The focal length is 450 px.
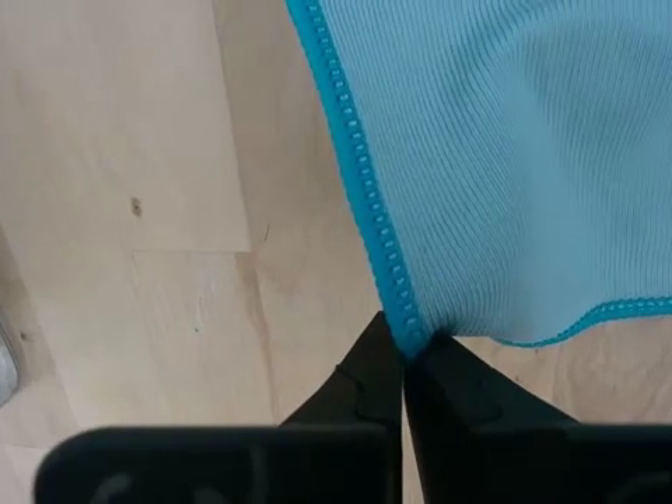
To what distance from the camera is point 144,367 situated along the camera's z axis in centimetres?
17.3

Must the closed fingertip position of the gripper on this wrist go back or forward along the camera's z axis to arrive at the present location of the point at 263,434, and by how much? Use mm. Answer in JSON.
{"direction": "back", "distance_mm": 74}

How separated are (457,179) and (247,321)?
0.282 ft

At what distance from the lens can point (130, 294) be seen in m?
0.16

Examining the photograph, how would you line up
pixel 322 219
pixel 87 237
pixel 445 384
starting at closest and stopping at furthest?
pixel 445 384, pixel 322 219, pixel 87 237

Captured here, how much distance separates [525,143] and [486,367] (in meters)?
0.06

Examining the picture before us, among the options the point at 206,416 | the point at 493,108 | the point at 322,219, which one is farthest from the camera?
the point at 206,416

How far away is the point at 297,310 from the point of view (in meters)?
0.15

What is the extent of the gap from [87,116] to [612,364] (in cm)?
17.2

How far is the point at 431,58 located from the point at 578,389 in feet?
0.35

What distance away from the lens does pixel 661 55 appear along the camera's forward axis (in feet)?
0.31

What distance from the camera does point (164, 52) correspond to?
124mm

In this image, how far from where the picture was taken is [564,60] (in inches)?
3.94

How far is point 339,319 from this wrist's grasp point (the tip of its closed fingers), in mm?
39

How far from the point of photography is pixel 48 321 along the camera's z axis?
175 millimetres

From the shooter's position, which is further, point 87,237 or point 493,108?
point 87,237

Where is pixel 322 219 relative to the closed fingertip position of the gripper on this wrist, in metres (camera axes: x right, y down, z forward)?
(-0.020, -0.030, 0.024)

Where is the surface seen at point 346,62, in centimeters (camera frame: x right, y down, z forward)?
(0.3, -4.4, 10.6)

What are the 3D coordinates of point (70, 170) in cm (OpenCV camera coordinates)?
(-8.3, -2.6, 14.6)

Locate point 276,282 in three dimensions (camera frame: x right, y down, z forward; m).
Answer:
(-0.019, 0.010, 0.144)

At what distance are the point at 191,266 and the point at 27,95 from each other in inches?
2.73

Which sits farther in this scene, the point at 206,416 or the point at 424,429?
the point at 206,416

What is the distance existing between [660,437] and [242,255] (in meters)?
0.12

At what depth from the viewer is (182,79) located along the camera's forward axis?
126mm

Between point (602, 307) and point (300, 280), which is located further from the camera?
point (300, 280)

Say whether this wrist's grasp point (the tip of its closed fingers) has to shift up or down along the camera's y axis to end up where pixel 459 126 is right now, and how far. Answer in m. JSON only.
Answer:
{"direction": "up", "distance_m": 0.049}

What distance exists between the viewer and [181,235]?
146mm
